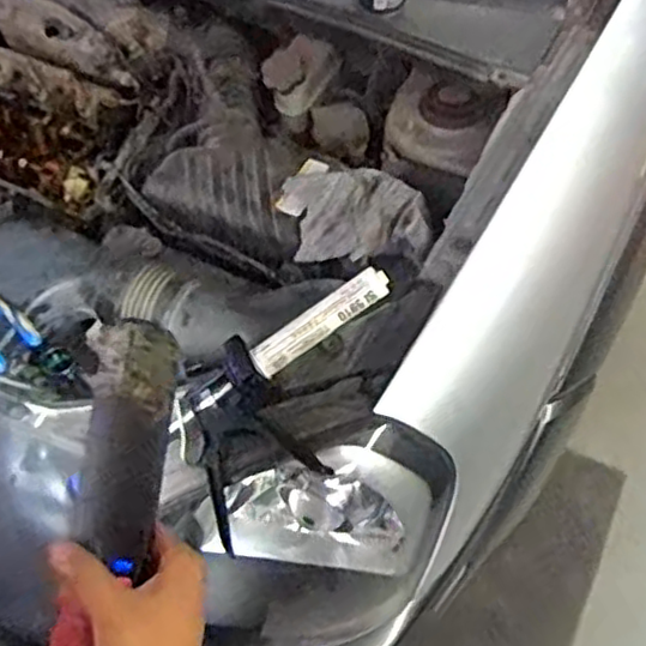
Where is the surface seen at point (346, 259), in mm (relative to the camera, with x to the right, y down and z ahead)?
(29, -76, 957)

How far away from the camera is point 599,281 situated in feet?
3.234

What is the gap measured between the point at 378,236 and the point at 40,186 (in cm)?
57.0

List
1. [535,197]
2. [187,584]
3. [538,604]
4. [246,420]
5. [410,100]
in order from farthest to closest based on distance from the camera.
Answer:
[538,604], [410,100], [535,197], [246,420], [187,584]

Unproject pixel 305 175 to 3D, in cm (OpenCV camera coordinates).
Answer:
(-2.2, -18.8, 102.1)

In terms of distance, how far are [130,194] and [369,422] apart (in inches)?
21.27

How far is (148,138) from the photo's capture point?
1.213 meters

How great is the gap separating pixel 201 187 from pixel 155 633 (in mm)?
642

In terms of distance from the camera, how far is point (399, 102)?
116.4 centimetres

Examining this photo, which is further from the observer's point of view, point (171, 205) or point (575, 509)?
point (575, 509)

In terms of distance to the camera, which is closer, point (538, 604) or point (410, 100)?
point (410, 100)

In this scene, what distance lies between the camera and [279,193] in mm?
1020

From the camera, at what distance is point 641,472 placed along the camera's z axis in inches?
78.93

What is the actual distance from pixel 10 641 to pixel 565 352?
70.6 centimetres

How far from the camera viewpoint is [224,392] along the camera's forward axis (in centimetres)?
78.3

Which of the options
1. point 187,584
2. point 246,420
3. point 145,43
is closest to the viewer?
point 187,584

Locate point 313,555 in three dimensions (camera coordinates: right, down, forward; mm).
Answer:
(-10, 250, 856)

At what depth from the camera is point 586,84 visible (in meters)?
0.912

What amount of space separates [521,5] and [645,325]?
1.306 meters

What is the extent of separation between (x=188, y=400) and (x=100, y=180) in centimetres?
46.4

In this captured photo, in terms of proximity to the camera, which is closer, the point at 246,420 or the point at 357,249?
the point at 246,420

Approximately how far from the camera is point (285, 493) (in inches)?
31.57

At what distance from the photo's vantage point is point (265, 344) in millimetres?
763
